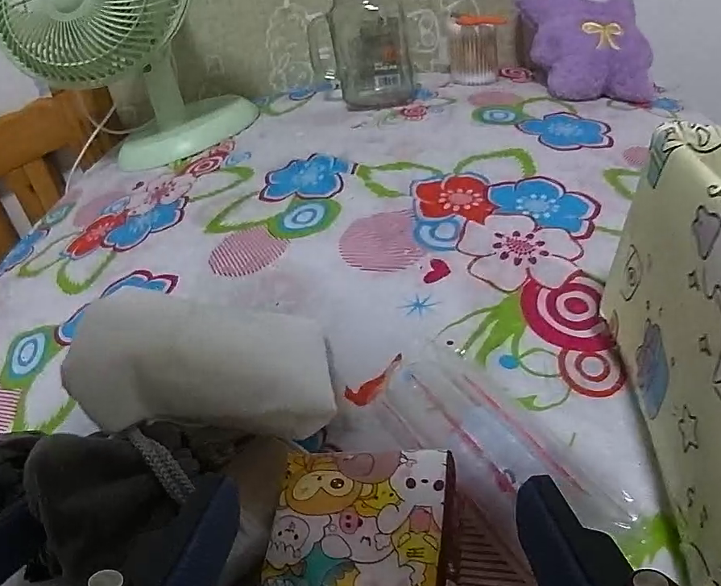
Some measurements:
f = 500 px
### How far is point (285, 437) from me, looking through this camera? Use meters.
0.15 meters.

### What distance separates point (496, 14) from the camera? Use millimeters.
529 millimeters.

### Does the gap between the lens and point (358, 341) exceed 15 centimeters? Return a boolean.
True

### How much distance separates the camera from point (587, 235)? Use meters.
0.26 meters.

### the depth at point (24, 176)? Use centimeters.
65 centimeters.

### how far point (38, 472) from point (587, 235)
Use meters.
0.27 meters.

